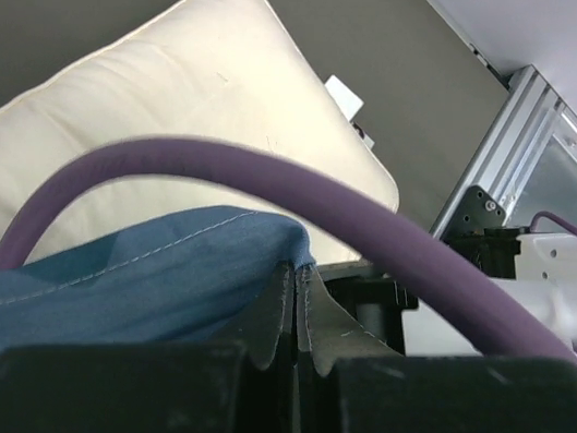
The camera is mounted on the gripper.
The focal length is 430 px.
1. Depth reading at the pillow at x=178, y=107? In m, please. Roughly is fine.
0.35 metres
2. Length of the straight line joining point x=470, y=303 and point x=348, y=372? In m, please. Roughly is fine.
0.05 metres
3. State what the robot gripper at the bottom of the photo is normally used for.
It is used for grasping and holding objects.
4. Depth-wise, how much farther is point x=519, y=9 than point x=470, y=303? In m, please. Roughly is fine.
0.49 metres
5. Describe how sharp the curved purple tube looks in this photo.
The purple tube looks soft and slightly blurred.
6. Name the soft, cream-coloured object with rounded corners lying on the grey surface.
A pillow
7. In the actual world, point x=519, y=9 is how far from the pillow at x=178, y=107? In m, please. Roughly is fine.
0.49 metres
